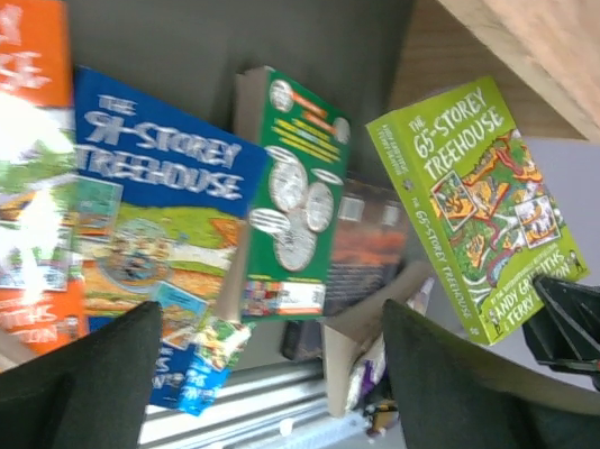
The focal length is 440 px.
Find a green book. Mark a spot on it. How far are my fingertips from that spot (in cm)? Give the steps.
Where the fingertips would meet: pixel (270, 309), depth ~ 14.9 cm
Green book: pixel (490, 223), depth ~ 36.0 cm
Forward = object depth - fingertip depth = 36.0 - 14.9 = 21.1 cm
Right of the fingertips ~ 18.3 cm
Down from the fingertips ~ -4.3 cm
Distance = sqrt(forward**2 + right**2 + down**2) = sqrt(21.1**2 + 18.3**2 + (-4.3)**2) = 28.3 cm
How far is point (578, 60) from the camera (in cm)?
25.4
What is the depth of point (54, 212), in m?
0.248
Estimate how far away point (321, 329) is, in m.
0.494
